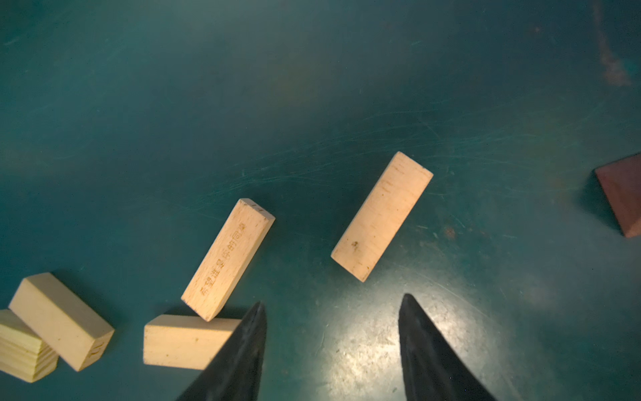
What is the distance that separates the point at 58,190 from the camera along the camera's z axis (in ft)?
0.607

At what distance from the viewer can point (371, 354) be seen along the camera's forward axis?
145 mm

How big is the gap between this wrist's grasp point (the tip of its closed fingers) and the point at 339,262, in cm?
4.6

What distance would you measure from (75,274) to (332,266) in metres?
0.205

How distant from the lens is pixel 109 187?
179 mm

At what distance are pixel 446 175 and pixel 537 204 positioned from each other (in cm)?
5.5

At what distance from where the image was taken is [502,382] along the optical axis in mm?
134

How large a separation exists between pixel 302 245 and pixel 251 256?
3.6cm

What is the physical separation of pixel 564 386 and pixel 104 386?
30.7 cm

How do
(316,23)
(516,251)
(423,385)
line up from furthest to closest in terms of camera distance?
(316,23) → (516,251) → (423,385)

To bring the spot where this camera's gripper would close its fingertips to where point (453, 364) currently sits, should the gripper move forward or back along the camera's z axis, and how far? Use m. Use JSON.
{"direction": "back", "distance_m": 0.035}

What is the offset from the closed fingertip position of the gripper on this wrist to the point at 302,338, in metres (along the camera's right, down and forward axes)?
(-0.013, 0.047, 0.058)

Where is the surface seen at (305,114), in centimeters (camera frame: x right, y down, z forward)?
(-1.2, -4.7, 16.1)

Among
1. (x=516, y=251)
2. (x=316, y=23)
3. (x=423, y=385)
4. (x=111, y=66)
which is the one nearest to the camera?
(x=423, y=385)

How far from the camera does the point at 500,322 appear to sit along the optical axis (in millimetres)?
137

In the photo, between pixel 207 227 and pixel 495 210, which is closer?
pixel 495 210

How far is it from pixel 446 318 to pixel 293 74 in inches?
7.28

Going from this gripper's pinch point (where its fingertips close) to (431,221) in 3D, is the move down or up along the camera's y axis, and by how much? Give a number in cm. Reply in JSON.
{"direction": "up", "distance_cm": 2.8}

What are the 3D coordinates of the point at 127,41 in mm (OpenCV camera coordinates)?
(-162, -111, 185)

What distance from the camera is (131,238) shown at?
174mm

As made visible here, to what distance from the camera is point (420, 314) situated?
0.260 ft

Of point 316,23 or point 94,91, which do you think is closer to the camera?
point 316,23

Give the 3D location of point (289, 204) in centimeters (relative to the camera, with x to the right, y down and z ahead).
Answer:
(-2.3, 1.3, 15.9)

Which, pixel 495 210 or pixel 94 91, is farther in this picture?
pixel 94 91

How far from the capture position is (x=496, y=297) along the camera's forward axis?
138 millimetres

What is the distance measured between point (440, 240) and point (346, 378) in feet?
0.341

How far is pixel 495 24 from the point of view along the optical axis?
0.149 metres
